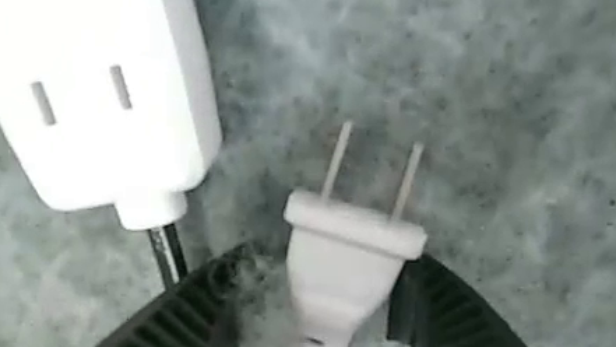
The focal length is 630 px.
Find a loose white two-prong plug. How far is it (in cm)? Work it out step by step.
Location: (342, 248)
Edge pixels: (289, 237), (388, 298)
Size in pixels = √((388 - 289)² + (298 - 237)²) = 116 px
Physical size ≈ 2.1 cm
Depth = focal length × physical size / size in pixels = 630 × 2.1 / 116 = 11.4 cm
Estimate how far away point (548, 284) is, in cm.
12.1
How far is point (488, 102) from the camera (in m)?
0.110
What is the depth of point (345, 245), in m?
0.112
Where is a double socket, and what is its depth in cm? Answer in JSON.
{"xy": [71, 24], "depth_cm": 8.8}
